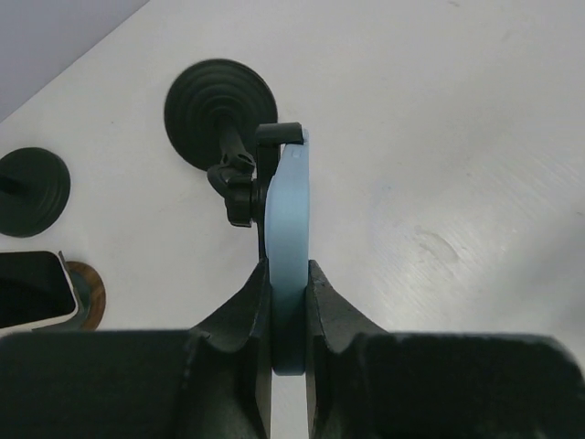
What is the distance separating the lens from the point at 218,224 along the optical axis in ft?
1.262

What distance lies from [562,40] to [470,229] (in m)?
0.222

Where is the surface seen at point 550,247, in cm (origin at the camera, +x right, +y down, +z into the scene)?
(23.4, 2.0, 32.5)

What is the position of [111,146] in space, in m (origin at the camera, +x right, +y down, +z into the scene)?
(-0.223, -0.095, 0.431)

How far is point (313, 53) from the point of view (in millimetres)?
411

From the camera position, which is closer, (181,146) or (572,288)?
(572,288)

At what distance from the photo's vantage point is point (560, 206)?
331 millimetres

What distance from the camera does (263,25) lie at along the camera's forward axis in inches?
17.00

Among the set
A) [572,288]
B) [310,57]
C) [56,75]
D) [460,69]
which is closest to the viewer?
[572,288]

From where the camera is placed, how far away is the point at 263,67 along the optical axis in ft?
1.373

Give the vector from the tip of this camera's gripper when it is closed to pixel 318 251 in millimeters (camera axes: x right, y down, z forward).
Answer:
(25, 9, 211)

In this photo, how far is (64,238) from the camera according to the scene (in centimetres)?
41.4

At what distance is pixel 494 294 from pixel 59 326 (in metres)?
0.415

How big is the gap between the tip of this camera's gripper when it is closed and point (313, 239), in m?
0.216

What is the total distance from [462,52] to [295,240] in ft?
1.222

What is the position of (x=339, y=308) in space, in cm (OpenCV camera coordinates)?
(1.1, 2.1, 9.2)

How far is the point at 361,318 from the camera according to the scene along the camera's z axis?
0.283 feet

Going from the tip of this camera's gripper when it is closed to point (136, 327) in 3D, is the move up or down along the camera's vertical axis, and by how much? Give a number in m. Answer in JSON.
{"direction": "down", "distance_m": 0.091}

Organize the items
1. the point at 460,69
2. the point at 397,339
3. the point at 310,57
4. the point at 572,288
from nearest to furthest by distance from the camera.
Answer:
the point at 397,339 < the point at 572,288 < the point at 460,69 < the point at 310,57

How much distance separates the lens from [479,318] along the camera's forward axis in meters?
0.322

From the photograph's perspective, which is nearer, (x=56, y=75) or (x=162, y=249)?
(x=162, y=249)

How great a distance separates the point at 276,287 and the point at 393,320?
253 millimetres

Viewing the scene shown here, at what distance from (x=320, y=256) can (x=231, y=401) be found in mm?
304

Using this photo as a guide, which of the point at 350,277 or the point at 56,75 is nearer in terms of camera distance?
the point at 350,277

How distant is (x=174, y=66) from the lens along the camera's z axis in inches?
17.37

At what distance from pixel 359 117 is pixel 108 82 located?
32.3cm

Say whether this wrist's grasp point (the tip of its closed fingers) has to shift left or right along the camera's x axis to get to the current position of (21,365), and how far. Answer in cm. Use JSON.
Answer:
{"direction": "left", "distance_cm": 2.3}
